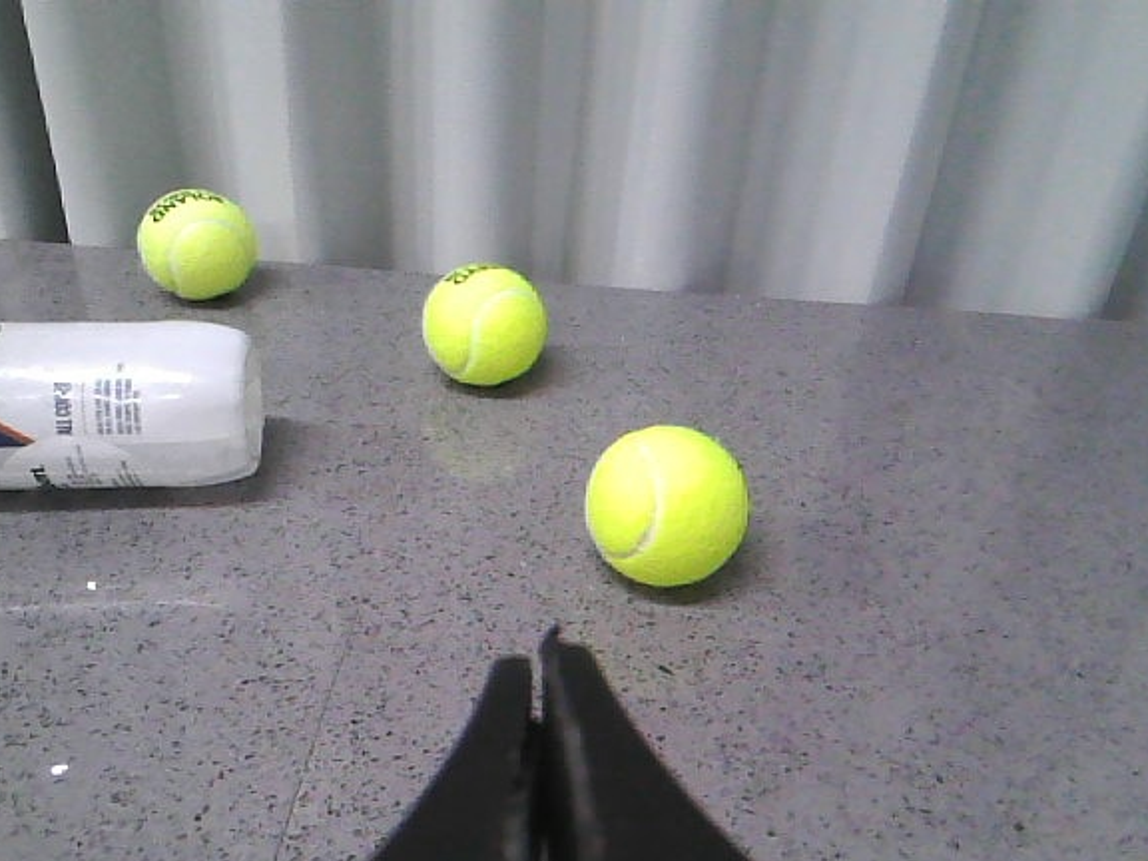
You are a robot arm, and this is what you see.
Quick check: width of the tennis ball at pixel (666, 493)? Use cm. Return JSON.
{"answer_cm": 6.5}
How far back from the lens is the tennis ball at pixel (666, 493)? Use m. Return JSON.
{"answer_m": 0.377}
